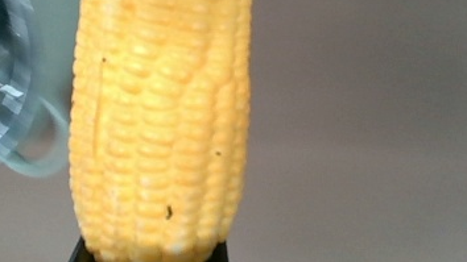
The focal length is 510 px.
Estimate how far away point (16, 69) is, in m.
0.362
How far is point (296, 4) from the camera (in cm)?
44.6
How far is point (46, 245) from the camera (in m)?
0.571
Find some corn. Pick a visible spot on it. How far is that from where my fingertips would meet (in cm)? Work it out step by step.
Where the fingertips would meet: at (156, 254), depth ≈ 16.4 cm
Corn: at (158, 116), depth ≈ 11.8 cm
Ahead = object depth − fingertip depth = 11.8 − 16.4 = -4.6 cm
Right of the fingertips ≈ 0.4 cm
Down from the fingertips ≈ -4.9 cm
Distance = √(ahead² + right² + down²) = √((-4.6)² + 0.4² + (-4.9)²) = 6.7 cm
